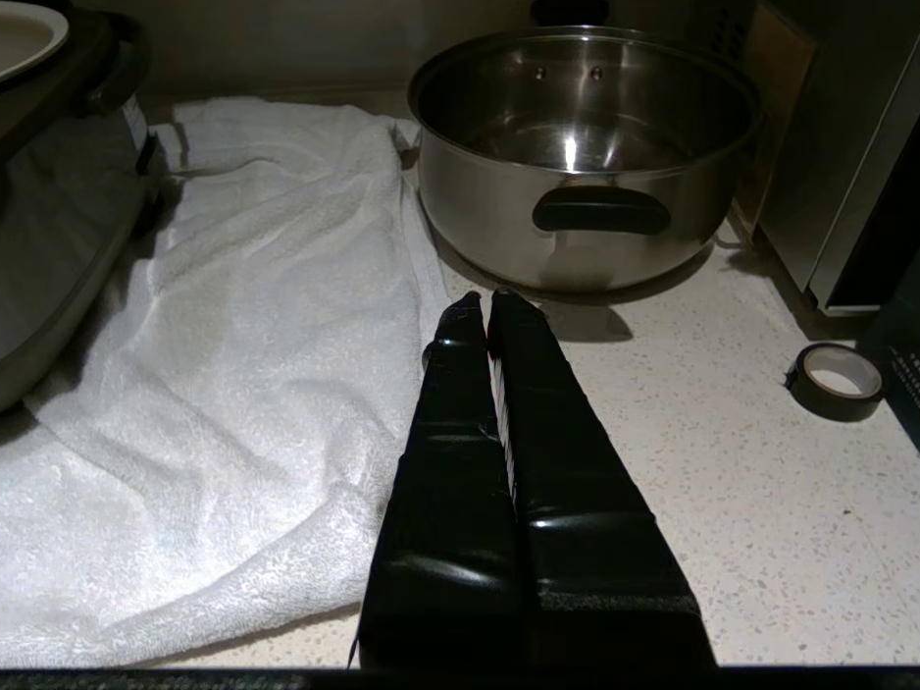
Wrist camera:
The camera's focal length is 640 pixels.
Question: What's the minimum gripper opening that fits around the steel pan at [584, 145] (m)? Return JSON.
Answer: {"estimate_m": 0.211}

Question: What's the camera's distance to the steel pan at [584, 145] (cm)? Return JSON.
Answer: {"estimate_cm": 55.7}

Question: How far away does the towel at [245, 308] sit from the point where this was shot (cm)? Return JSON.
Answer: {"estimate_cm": 46.0}

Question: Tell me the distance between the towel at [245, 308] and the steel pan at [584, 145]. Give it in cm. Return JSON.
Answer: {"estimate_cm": 31.9}

